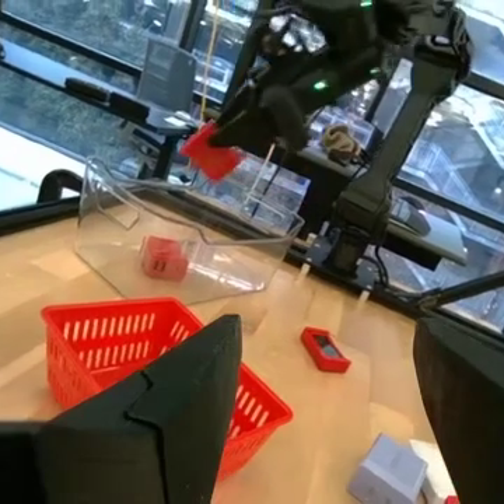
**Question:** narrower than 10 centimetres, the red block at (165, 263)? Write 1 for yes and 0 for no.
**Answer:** 1

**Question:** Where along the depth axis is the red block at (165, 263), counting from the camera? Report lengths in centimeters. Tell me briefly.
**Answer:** Estimated at 47.6 centimetres.

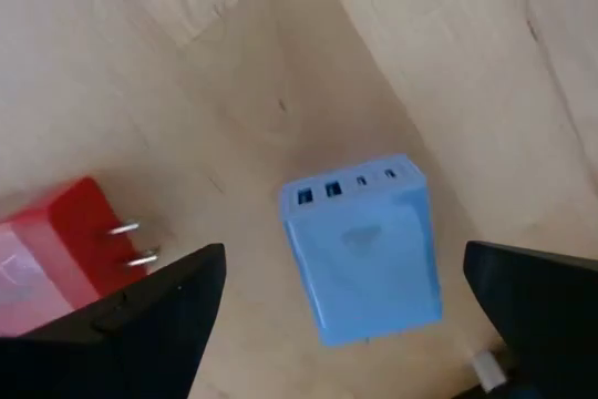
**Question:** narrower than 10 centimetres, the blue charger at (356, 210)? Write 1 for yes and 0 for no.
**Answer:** 1

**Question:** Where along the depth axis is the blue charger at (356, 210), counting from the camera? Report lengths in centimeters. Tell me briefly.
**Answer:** Estimated at 10.3 centimetres.

